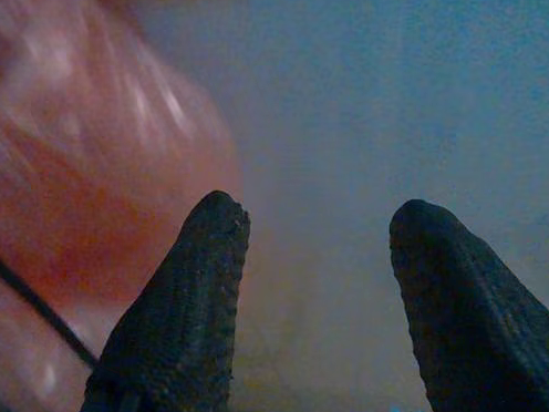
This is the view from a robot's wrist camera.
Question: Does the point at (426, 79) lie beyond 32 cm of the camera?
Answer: no

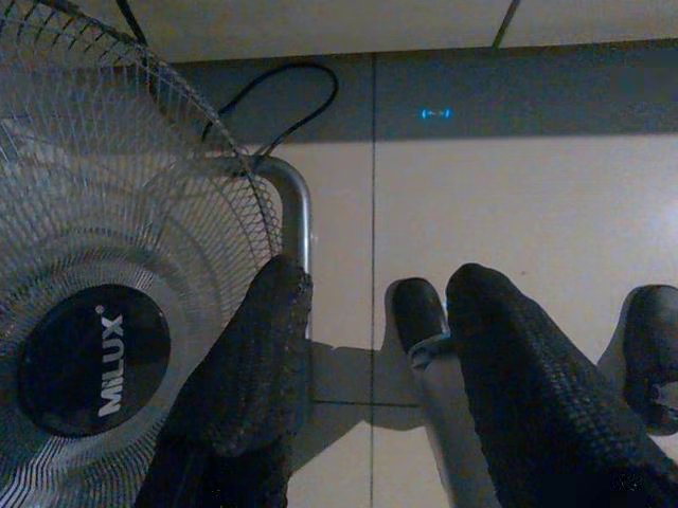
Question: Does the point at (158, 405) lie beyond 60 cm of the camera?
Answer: no

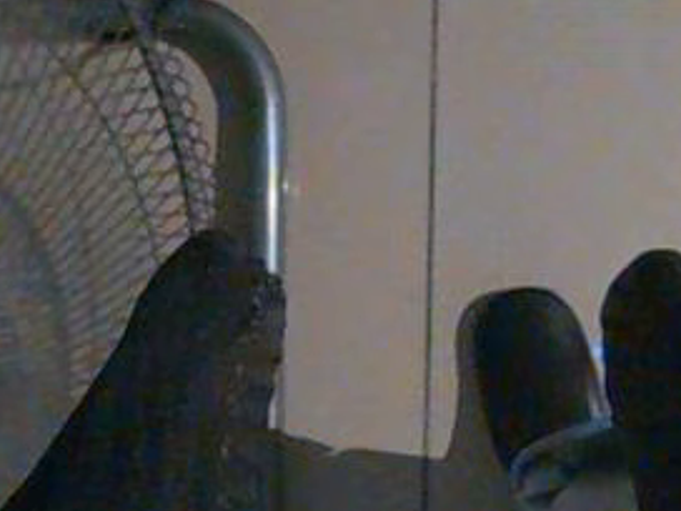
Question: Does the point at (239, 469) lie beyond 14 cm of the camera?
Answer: no

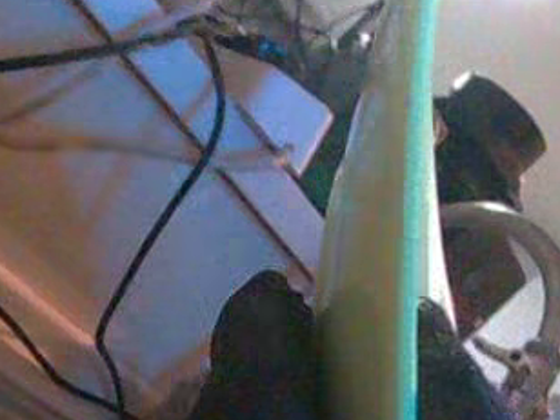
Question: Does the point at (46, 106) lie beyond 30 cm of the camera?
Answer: yes

